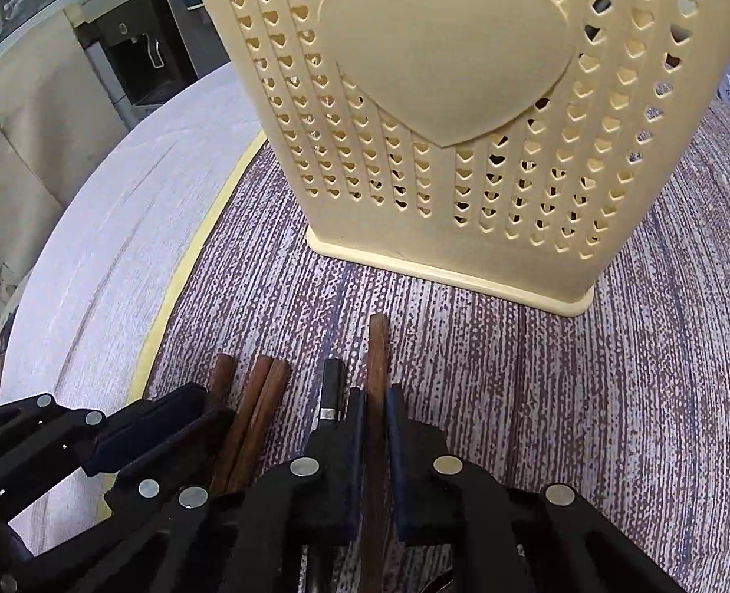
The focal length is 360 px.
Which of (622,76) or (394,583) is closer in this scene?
(622,76)

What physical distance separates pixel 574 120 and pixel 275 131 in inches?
3.62

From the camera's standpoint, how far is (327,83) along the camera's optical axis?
87 mm

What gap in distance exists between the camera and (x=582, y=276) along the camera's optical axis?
0.380 ft

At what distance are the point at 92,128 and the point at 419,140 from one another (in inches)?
42.02

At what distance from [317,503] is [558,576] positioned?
0.174ft

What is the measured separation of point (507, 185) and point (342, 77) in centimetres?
5.6

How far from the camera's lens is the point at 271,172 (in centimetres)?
20.7

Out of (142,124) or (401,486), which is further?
(142,124)

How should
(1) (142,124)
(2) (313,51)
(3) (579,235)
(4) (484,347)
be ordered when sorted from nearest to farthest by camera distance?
(2) (313,51)
(3) (579,235)
(4) (484,347)
(1) (142,124)

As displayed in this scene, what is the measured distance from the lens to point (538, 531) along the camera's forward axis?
0.06 meters

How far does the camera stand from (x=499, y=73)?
0.217 feet

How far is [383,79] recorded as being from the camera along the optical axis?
0.260 ft

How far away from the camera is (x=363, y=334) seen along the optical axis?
144 mm

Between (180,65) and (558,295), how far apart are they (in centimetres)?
85.2

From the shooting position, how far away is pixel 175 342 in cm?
15.6

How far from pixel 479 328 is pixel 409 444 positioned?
0.07m

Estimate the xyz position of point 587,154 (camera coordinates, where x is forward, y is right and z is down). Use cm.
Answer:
(7.5, 5.6, -3.7)

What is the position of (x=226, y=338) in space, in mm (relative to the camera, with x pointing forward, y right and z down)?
(153, -62, 19)

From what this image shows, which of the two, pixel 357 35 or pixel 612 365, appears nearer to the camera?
pixel 357 35

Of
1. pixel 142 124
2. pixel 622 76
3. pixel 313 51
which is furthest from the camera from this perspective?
pixel 142 124

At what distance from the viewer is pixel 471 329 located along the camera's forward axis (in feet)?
0.45

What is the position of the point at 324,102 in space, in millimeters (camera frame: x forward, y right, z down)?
(95, -12, -56)
